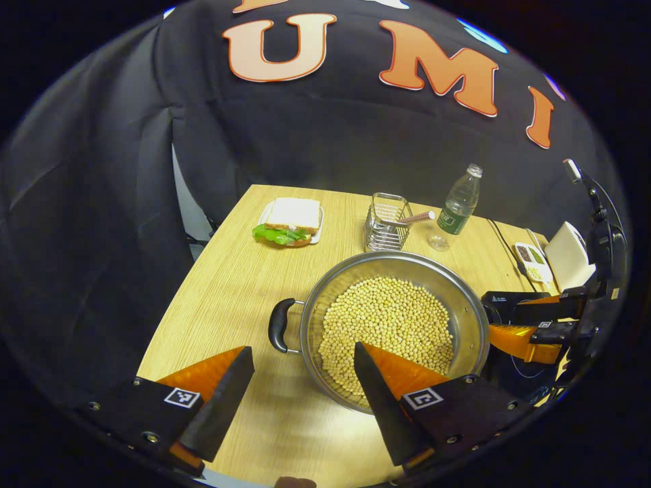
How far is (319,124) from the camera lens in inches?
18.58

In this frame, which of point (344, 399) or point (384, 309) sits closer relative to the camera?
point (344, 399)

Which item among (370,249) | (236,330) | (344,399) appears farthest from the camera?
(370,249)

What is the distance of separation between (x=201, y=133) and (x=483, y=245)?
0.873 meters

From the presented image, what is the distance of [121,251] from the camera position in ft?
1.455

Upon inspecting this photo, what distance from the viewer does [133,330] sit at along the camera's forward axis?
50.8 centimetres

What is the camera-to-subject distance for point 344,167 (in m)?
0.568

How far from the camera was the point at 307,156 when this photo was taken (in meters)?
0.556

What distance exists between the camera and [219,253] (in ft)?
1.315

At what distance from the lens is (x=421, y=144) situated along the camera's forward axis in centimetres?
46.6

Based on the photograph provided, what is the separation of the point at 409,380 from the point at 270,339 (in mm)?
185

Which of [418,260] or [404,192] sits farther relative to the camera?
[404,192]

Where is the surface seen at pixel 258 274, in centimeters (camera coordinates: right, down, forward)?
(-12.1, 6.4, 37.4)

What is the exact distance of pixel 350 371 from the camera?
0.805 feet

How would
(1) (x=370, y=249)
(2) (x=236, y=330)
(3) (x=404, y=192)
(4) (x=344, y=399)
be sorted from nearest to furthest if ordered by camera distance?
(4) (x=344, y=399)
(2) (x=236, y=330)
(1) (x=370, y=249)
(3) (x=404, y=192)

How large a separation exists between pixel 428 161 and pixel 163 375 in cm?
76.5

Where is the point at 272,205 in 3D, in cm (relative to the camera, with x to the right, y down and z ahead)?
(-11.6, -10.0, 46.8)

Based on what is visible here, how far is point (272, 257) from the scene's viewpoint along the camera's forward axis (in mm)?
410

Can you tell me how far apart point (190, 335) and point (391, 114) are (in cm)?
65.9

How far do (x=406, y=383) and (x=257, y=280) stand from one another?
1.064 feet

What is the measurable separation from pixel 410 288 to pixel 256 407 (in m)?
0.324

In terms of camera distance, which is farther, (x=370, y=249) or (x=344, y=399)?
(x=370, y=249)

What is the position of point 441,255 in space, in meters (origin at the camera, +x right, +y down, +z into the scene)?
(0.264, 0.029, 0.440)
